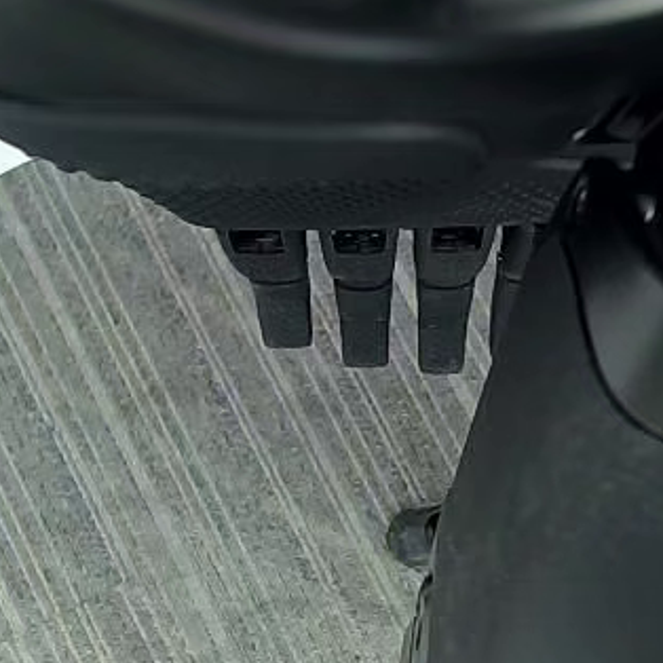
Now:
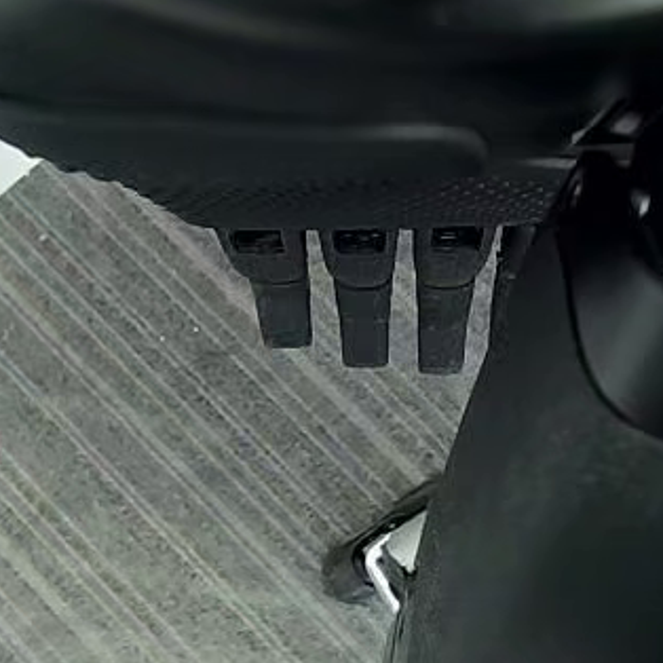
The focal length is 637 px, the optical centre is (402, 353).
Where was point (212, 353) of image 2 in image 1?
hidden
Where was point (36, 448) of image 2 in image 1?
[160, 330]
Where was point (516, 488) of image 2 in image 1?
on the gripper
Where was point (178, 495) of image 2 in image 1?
[276, 414]
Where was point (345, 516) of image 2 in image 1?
[424, 483]
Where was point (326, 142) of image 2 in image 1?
on the gripper
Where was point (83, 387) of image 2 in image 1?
[217, 286]
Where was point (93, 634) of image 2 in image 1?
[165, 516]
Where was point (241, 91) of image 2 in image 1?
on the gripper
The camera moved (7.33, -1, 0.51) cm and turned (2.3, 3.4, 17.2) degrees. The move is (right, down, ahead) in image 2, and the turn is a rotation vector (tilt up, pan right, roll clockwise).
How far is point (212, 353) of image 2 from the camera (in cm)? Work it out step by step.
Same point in image 1: hidden, so can't triangulate
Depth ≈ 57.8 cm
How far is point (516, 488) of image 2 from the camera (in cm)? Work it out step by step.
Same point in image 1: it moves with the camera, so can't triangulate
Depth ≈ 6.6 cm
